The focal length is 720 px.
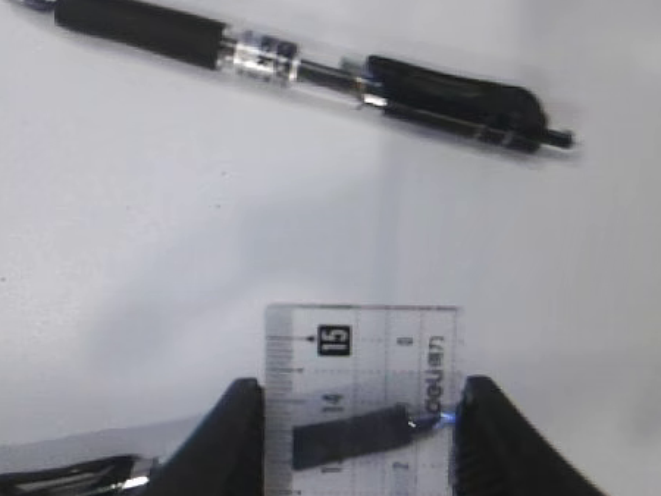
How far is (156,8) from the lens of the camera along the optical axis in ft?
0.573

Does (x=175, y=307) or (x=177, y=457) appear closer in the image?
(x=177, y=457)

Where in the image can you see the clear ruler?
[362, 349]

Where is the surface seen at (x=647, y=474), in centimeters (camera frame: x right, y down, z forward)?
(9.3, 6.6, 20.8)

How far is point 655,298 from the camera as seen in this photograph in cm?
20.1

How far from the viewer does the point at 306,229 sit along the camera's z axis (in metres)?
0.192

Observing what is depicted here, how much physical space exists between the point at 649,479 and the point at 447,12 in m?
0.145

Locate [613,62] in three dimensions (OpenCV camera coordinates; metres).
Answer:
(0.076, -0.050, 0.190)

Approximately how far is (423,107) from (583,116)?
1.83 inches

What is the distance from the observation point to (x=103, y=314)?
0.192 metres

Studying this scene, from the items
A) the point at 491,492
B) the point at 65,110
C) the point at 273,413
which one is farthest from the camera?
the point at 65,110

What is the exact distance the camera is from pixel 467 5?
18.6 cm

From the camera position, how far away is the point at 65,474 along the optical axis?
19.0 cm

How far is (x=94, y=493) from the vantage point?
189 millimetres

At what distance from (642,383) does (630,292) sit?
1.07 inches

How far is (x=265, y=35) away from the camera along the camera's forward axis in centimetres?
17.5

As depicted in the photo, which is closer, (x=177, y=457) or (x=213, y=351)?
(x=177, y=457)

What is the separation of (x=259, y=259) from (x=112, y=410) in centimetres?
5.6
